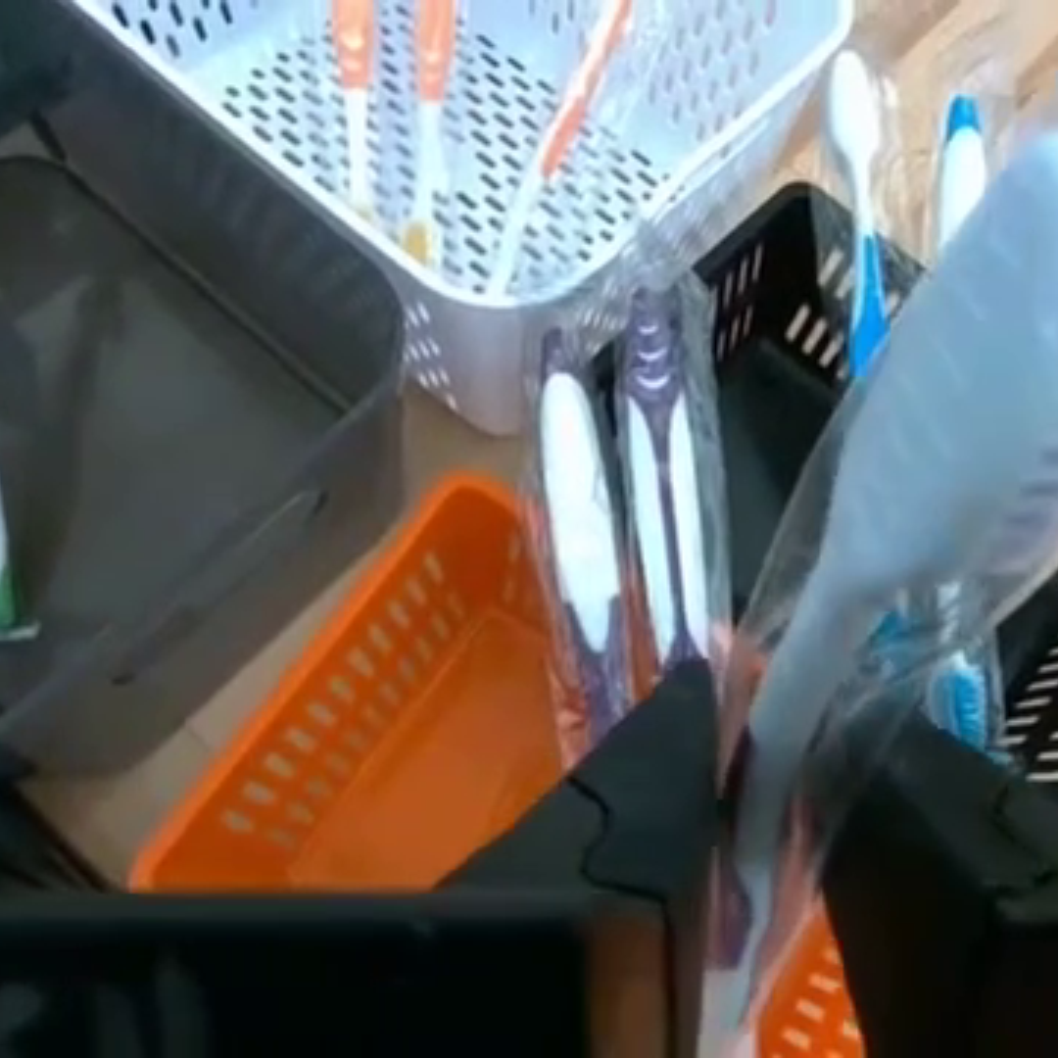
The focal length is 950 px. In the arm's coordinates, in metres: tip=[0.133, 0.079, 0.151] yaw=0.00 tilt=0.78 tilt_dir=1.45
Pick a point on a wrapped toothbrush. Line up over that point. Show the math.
Wrapped toothbrush: at (1009, 386)
Spot straight below the gripper: (751, 693)
Offset right in the picture ≈ 0.005 m
Offset up in the picture ≈ 0.006 m
Picture right, in the arm's axes = (cos(yaw), sin(yaw)) = (cos(0.00), sin(0.00)) = (1.000, 0.000)
Picture up, in the arm's axes = (-sin(yaw), cos(yaw)) = (0.000, 1.000)
Move = offset right × picture right + offset up × picture up = 0.005 × (1.000, 0.000) + 0.006 × (0.000, 1.000) = (0.005, 0.006) m
New position = tip + move = (0.133, 0.079) + (0.005, 0.006) = (0.138, 0.085) m
Distance to move = √(0.005² + 0.006²) = 0.008 m
Lined up before moving (within 0.02 m)? 0.008 < 0.02, so yes
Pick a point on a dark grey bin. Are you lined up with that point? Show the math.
Dark grey bin: at (160, 442)
Spot straight below the gripper: (751, 693)
Offset right in the picture ≈ -0.140 m
Offset up in the picture ≈ 0.107 m
Picture right, in the arm's axes = (cos(yaw), sin(yaw)) = (cos(0.00), sin(0.00)) = (1.000, 0.000)
Picture up, in the arm's axes = (-sin(yaw), cos(yaw)) = (0.000, 1.000)
Move = offset right × picture right + offset up × picture up = -0.140 × (1.000, 0.000) + 0.107 × (0.000, 1.000) = (-0.140, 0.107) m
New position = tip + move = (0.133, 0.079) + (-0.140, 0.107) = (-0.007, 0.186) m
Distance to move = √((-0.140)² + 0.107²) = 0.176 m
Lined up (within 0.02 m)? 0.176 ≥ 0.02, so no
